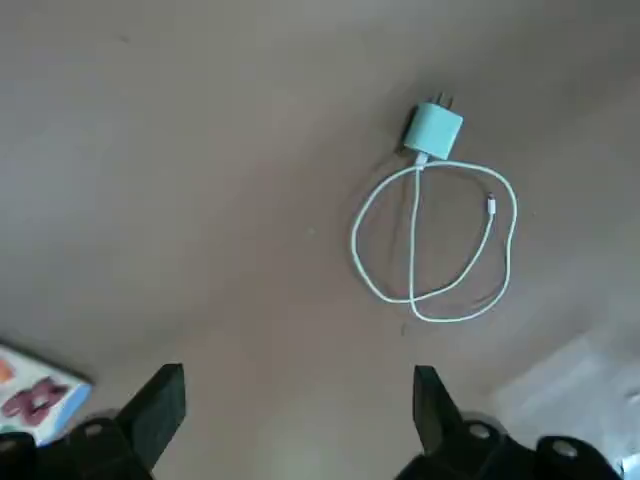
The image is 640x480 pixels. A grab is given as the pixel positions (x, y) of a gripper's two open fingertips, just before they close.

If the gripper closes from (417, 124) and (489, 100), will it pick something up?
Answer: No

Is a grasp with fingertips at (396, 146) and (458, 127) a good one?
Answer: Yes

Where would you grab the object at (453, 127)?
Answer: [[423, 183], [442, 97]]

